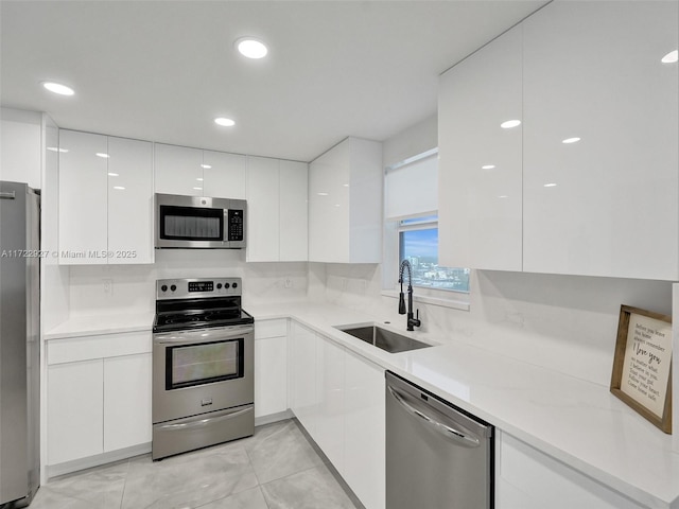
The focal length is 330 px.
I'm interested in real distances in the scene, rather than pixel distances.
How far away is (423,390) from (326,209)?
1871mm

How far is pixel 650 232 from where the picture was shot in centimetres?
93

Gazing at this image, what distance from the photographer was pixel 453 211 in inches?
63.2

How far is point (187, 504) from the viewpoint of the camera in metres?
1.95

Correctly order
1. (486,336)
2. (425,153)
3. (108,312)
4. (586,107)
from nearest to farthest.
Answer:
(586,107)
(486,336)
(425,153)
(108,312)

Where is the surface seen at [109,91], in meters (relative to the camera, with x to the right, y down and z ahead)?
(-1.28, -0.91, 1.84)

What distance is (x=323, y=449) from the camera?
2248mm

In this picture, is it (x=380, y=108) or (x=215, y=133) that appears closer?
(x=380, y=108)

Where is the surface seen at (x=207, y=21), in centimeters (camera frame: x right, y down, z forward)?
(-51, -90, 128)

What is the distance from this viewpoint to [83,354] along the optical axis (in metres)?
2.23

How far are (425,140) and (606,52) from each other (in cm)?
124

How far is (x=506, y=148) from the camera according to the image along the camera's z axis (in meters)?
1.34

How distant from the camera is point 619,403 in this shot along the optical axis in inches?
46.3

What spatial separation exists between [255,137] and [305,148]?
0.46m

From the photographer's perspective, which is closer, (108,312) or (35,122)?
(35,122)

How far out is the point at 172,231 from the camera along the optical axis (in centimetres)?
269

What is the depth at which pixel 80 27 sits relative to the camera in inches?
52.0

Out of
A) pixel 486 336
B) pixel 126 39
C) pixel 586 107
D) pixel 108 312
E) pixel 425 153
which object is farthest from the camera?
pixel 108 312

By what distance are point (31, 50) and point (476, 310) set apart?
8.22 feet

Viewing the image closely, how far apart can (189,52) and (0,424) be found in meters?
2.31

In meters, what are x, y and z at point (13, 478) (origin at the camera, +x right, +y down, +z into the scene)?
(-1.89, 1.30, 1.91)

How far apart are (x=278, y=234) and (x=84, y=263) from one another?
5.00 ft

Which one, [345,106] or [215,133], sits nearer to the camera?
[345,106]
